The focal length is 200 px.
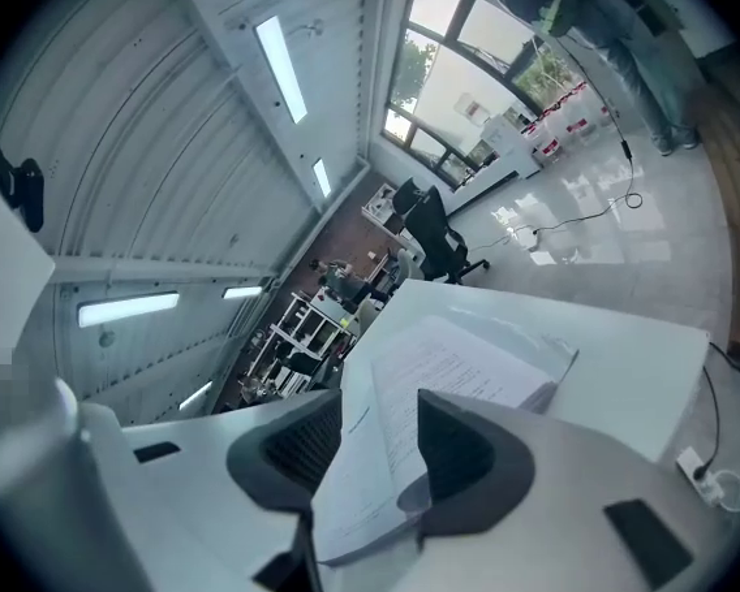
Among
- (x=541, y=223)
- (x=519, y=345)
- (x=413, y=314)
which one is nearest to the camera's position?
(x=519, y=345)

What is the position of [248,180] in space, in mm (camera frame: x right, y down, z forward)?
(-1594, -1503, 2116)

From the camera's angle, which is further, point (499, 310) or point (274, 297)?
point (274, 297)

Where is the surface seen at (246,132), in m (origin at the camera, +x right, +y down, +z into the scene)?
(-1.346, -1.768, 1.555)

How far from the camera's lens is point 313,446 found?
7.2 cm

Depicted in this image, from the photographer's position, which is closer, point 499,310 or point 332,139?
point 499,310

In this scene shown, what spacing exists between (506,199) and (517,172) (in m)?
0.396

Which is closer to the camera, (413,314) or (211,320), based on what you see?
(413,314)

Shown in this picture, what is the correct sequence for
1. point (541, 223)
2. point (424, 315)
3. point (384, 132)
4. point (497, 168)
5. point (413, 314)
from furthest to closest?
1. point (384, 132)
2. point (497, 168)
3. point (541, 223)
4. point (413, 314)
5. point (424, 315)

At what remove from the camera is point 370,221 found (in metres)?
4.407

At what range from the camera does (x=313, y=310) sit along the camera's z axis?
167.44 inches

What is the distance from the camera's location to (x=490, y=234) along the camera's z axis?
1991mm

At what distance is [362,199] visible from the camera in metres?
4.459

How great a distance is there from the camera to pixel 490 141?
5.883ft

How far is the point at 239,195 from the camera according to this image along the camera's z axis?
7.087ft

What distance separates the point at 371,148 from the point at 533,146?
347.2cm

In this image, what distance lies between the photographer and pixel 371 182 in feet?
14.683

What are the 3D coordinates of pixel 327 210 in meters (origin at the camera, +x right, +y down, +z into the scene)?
(-1.018, -2.050, 4.423)

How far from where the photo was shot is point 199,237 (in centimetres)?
197.7

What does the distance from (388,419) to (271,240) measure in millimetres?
4201

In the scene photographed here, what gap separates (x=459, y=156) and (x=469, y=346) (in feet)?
13.175

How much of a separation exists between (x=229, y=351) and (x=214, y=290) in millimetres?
1890

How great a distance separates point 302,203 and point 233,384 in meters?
4.392
